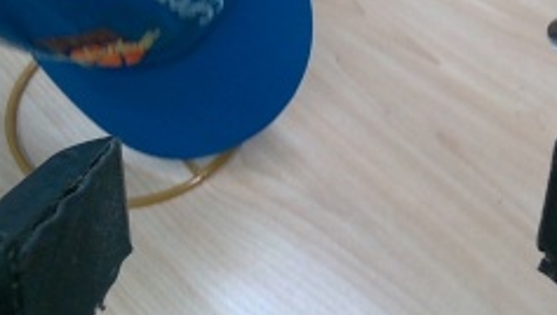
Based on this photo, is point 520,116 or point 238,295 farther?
point 520,116

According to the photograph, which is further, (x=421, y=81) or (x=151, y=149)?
(x=421, y=81)

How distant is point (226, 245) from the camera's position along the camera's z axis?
29.0cm

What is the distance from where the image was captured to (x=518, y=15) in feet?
1.303

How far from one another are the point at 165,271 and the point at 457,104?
21.9 cm

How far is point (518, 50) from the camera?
14.82 inches

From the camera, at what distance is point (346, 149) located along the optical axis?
326mm

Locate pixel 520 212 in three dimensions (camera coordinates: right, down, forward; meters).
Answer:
(0.146, 0.033, 0.307)

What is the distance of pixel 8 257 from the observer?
6.2 cm

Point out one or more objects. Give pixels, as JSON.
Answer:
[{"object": "ring", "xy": [27, 139]}]

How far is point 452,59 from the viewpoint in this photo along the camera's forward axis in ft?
1.211

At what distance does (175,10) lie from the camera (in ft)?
0.643

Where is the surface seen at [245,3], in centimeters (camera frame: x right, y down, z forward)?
(-1.5, -7.1, 23.3)

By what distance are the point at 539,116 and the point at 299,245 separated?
0.192 m

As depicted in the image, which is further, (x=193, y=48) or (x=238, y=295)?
(x=238, y=295)

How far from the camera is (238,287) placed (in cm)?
27.8

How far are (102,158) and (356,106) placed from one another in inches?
10.71

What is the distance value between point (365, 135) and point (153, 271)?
0.505 feet
